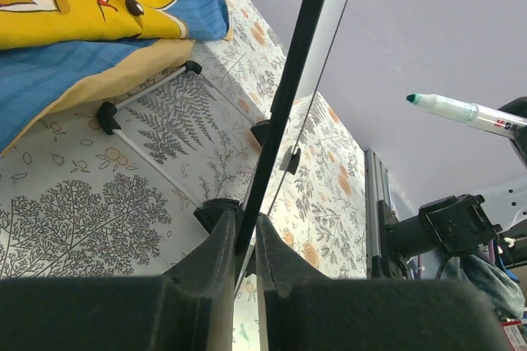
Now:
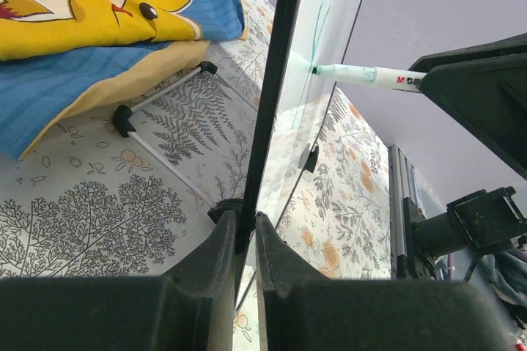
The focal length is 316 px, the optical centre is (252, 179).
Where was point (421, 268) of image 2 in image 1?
[394, 268]
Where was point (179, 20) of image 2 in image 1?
[165, 18]
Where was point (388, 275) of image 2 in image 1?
[363, 276]
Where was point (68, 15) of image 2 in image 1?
[52, 7]
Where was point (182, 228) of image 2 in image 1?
[167, 228]
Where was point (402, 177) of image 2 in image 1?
[377, 181]
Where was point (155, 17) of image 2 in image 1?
[141, 13]
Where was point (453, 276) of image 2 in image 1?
[423, 276]
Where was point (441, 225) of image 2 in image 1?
[413, 227]
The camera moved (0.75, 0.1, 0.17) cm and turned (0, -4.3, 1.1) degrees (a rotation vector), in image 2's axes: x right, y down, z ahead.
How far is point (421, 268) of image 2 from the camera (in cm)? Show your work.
In image 1: (394, 268)
Lens distortion: small
Without the rotation = (394, 268) rotated by (0, 4.3, -1.1) degrees = (425, 268)
Shift in x = 425 - 421 = 4 px, too small to triangulate
Depth ≈ 46.6 cm
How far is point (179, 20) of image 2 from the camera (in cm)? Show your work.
In image 1: (165, 18)
Lens distortion: small
Without the rotation = (165, 18) rotated by (0, 4.3, -1.1) degrees = (187, 22)
Shift in x = 187 - 179 = 8 px, too small to triangulate
Depth ≈ 30.7 cm
